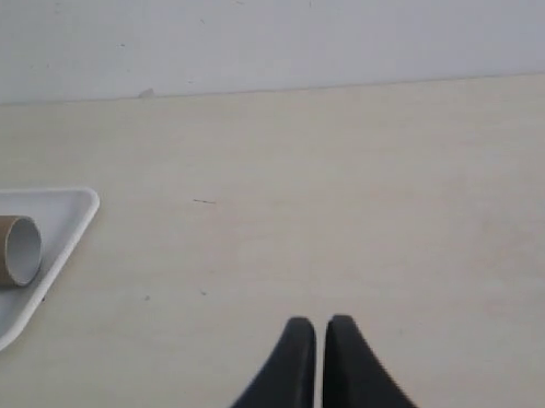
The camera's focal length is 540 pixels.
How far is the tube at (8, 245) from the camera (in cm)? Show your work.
Actual size ≈ 5.2 cm
Opposite edges: (8, 216), (8, 287)
Apparent size = 287 − 216 = 71 px
Depth = focal length × actual size / apparent size = 540 × 5.2 / 71 = 39.5 cm
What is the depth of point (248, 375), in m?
0.33
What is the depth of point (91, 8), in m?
0.63
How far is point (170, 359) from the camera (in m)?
0.34
